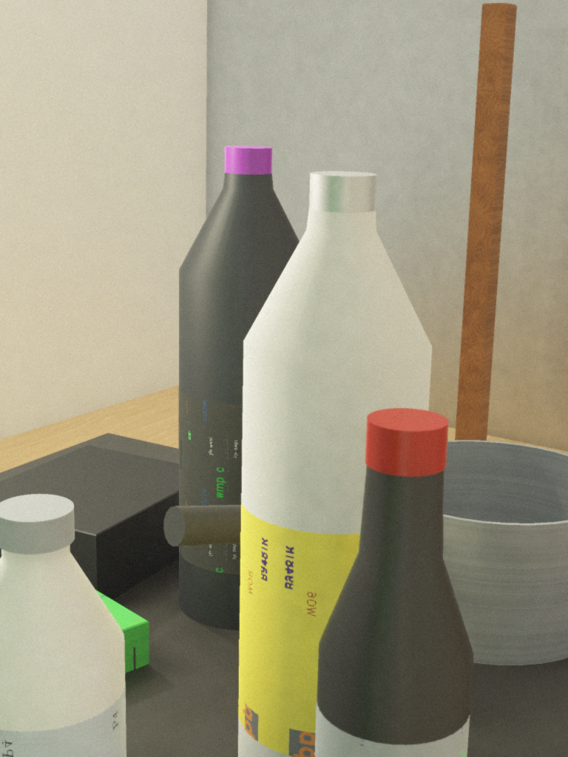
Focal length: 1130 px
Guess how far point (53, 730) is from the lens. 0.43 metres
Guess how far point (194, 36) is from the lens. 4.60 metres
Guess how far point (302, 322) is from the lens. 0.50 metres
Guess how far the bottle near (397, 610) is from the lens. 0.41 metres
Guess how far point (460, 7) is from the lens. 4.01 metres
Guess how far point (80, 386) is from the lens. 4.38 metres
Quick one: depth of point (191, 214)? 4.77 metres
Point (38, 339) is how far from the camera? 4.16 metres
